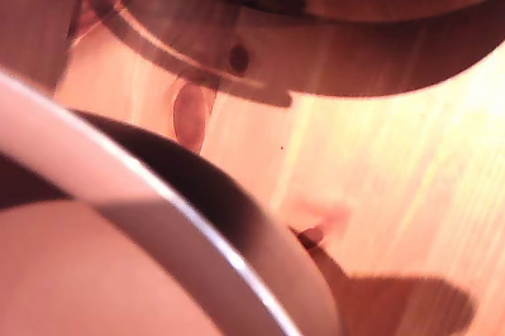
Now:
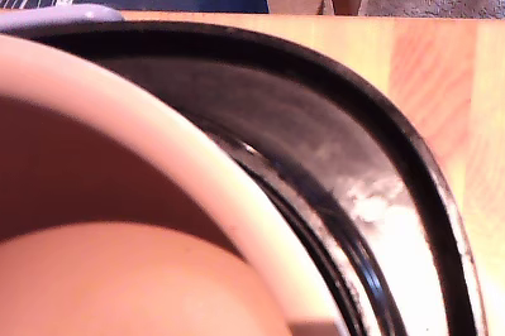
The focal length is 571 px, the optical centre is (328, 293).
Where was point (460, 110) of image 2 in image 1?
out of view
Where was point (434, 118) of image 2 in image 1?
out of view
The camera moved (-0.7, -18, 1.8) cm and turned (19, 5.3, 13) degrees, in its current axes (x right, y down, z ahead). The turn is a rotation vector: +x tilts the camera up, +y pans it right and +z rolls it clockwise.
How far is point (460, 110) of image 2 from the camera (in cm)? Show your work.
Match in image 1: out of view, so can't triangulate
Depth by eye ~ 29.2 cm
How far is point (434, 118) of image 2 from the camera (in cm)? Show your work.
Match in image 1: out of view, so can't triangulate
Depth by eye ~ 29.2 cm
